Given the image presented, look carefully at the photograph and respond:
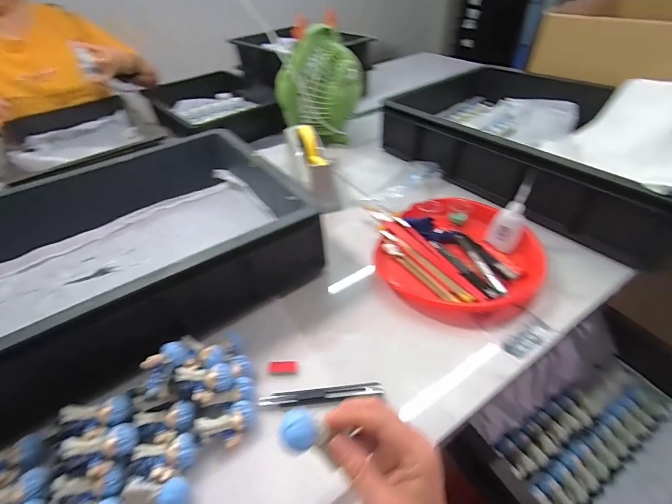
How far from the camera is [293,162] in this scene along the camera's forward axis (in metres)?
0.718

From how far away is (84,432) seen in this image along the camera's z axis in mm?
320

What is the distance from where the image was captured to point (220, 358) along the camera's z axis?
14.85 inches

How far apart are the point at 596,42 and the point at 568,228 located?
1.800 ft

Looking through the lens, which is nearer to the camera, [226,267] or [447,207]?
[226,267]

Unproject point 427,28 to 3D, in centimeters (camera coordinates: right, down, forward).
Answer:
(65.6, -161.3, 232.3)

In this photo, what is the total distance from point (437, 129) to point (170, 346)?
611mm

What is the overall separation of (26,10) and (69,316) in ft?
3.540

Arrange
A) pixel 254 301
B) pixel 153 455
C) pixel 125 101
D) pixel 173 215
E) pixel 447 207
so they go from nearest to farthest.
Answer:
pixel 153 455, pixel 254 301, pixel 447 207, pixel 173 215, pixel 125 101

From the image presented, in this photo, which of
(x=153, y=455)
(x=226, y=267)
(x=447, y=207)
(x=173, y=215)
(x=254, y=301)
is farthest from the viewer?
(x=173, y=215)

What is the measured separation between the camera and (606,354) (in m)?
0.615

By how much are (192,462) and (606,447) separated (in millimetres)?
624

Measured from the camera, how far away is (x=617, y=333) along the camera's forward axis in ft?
2.062

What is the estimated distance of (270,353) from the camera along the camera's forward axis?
41.2cm

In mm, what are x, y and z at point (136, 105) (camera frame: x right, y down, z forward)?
(-597, -437, 963)

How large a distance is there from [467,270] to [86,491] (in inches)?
20.01

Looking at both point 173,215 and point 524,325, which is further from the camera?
point 173,215

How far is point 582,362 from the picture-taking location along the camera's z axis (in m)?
0.590

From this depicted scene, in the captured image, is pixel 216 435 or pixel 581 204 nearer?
pixel 216 435

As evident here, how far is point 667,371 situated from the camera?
59.5 centimetres

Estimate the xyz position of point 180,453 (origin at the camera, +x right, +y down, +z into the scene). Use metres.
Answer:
(-0.152, 0.197, 0.316)

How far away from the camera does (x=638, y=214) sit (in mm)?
450

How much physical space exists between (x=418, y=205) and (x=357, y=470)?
17.76 inches
